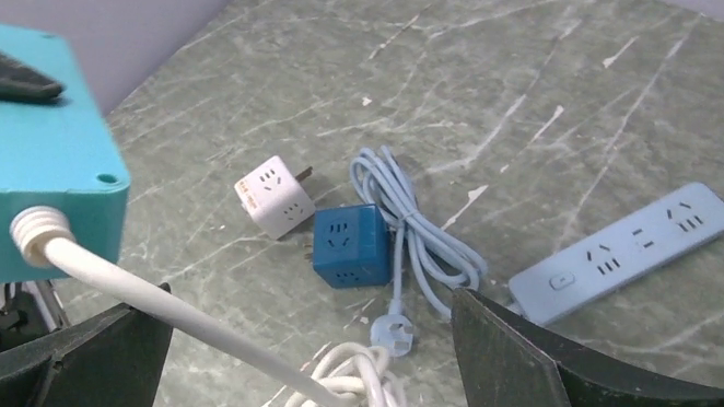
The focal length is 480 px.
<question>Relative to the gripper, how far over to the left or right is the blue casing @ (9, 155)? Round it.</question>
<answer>9 cm to the left</answer>
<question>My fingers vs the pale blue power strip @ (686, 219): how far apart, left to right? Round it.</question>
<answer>28 cm to the right</answer>
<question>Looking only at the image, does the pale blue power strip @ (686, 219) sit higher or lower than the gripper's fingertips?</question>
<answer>higher</answer>
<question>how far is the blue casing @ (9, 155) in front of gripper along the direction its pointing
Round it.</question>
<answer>2 cm</answer>
